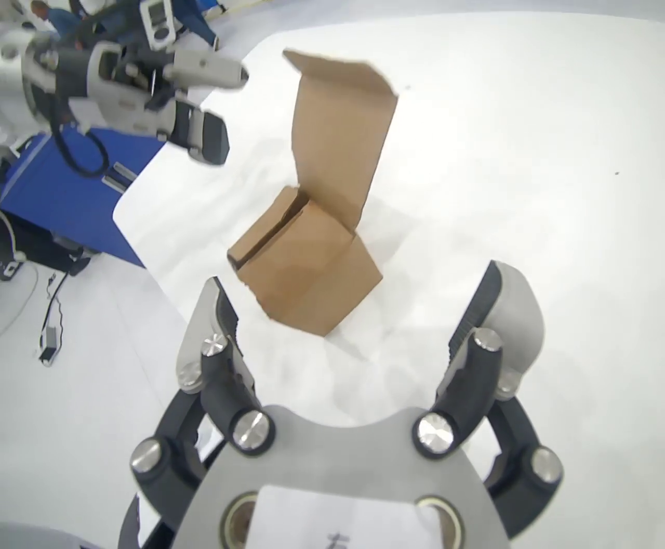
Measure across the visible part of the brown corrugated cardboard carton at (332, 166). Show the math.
Physical span ≈ 16.2 cm
Edge pixels: (288, 324), (361, 63)
Span in the image = √((361 − 288)² + (324 − 63)²) = 271 px
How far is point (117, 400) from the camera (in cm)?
112.0
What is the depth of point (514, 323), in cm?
7.5
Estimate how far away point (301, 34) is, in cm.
54.3
